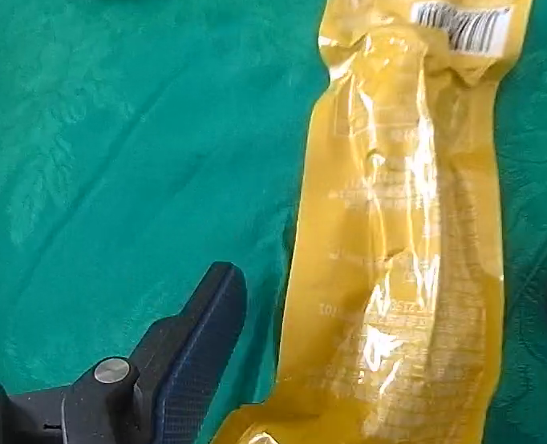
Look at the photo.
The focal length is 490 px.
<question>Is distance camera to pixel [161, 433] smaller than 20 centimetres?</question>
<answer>Yes</answer>
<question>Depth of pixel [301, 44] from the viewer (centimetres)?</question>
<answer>It's 15.8 centimetres away.</answer>
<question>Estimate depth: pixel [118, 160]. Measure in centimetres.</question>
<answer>Estimated at 16.6 centimetres.</answer>
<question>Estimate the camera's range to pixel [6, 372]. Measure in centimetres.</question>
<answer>15.4 centimetres.</answer>
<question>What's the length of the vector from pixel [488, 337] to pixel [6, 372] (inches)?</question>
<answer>6.2 inches or so.</answer>
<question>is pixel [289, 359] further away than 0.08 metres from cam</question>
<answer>Yes</answer>
